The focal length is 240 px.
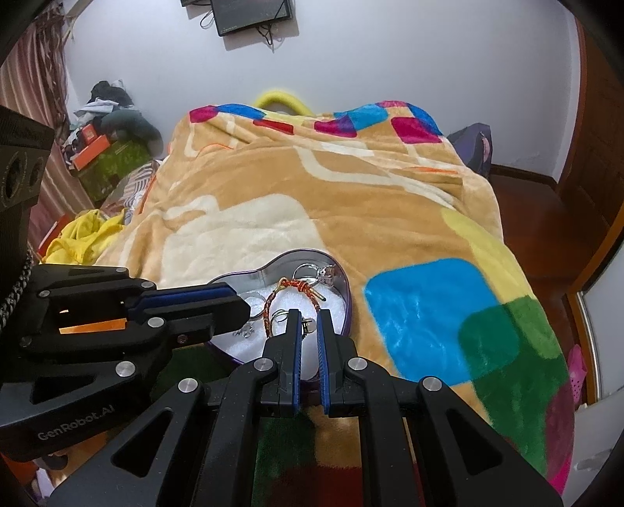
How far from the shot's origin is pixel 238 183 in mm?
278

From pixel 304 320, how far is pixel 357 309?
44 mm

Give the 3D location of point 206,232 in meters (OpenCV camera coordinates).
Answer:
(-0.107, -0.028, 0.250)

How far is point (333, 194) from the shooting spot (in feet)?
0.83

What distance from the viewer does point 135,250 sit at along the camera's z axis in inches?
9.47

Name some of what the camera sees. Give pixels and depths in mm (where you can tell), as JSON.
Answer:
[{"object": "tan patchwork blanket", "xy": [351, 187], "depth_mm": 256}, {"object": "red braided bracelet", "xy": [300, 288]}, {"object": "purple heart-shaped tin", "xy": [346, 307], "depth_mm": 138}]

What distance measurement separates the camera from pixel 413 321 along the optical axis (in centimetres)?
14.6

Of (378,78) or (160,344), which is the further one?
(378,78)

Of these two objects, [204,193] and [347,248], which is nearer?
[347,248]

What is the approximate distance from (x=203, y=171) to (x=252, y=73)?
3.783 feet

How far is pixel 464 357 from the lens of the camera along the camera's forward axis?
11.9cm

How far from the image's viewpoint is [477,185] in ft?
1.08

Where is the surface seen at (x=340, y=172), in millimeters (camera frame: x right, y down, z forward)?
(44, -103, 275)

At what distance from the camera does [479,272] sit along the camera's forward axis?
16.2 centimetres

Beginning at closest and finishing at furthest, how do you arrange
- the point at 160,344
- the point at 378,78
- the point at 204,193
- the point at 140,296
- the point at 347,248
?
1. the point at 160,344
2. the point at 140,296
3. the point at 347,248
4. the point at 204,193
5. the point at 378,78

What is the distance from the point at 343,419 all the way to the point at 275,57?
1439mm

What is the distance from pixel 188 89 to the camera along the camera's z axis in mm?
1097

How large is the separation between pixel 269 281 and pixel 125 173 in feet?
5.51
